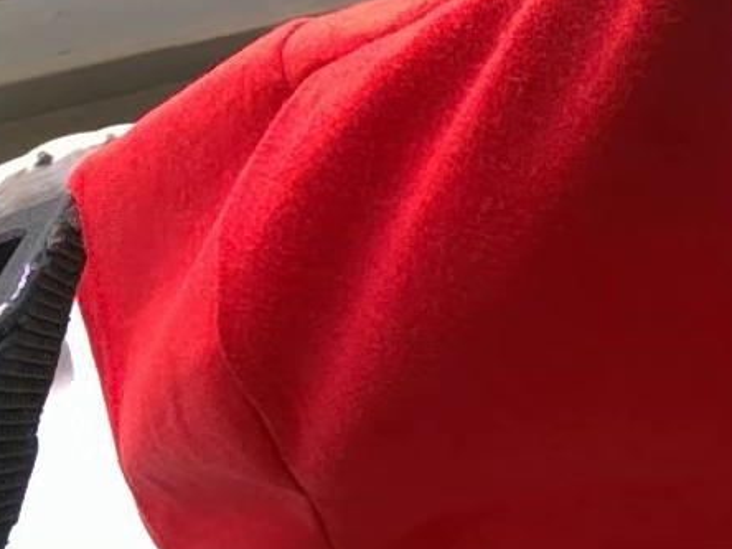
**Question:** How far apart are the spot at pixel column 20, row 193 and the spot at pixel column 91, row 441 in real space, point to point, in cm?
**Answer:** Roughly 13.9 cm.

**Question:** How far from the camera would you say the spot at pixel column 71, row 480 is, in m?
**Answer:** It's roughly 0.562 m from the lens.

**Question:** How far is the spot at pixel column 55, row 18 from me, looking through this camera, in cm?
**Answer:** Roughly 78.3 cm from the viewpoint.

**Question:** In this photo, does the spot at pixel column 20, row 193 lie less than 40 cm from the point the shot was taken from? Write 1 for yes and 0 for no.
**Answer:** 0

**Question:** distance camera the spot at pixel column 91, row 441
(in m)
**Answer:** Its depth is about 0.577 m.

